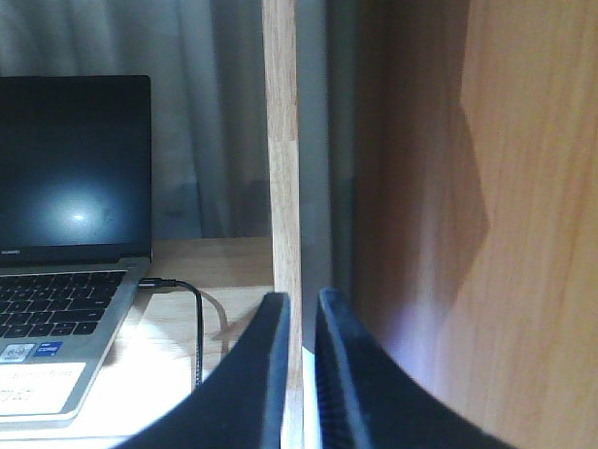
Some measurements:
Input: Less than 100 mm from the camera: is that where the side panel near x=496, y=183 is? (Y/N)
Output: N
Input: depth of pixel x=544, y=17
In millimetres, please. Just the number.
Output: 294
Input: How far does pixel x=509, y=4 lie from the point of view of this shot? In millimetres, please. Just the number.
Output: 325
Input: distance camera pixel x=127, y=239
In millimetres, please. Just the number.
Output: 546
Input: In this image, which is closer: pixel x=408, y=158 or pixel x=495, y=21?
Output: pixel x=495, y=21
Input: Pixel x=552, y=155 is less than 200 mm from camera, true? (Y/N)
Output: N
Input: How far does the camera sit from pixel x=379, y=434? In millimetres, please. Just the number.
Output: 67
